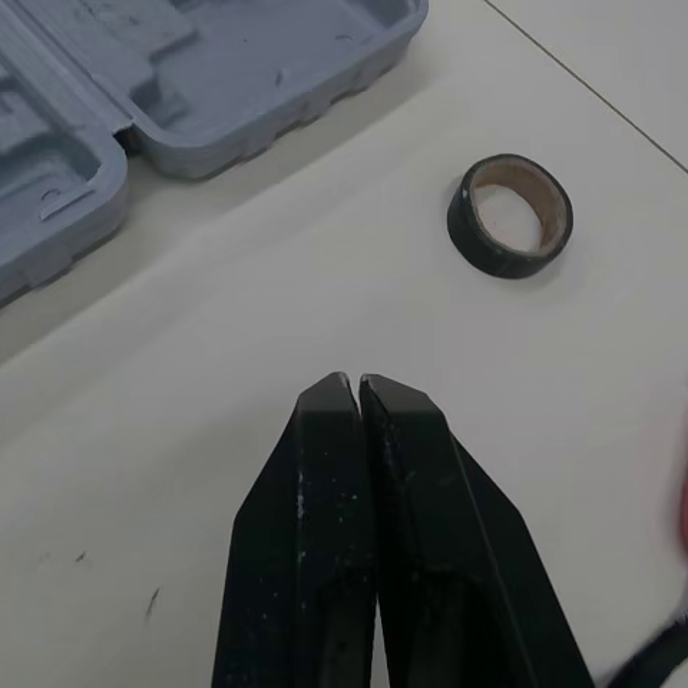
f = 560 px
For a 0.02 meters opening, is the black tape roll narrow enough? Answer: nope
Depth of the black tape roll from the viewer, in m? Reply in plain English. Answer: The depth is 0.193 meters.
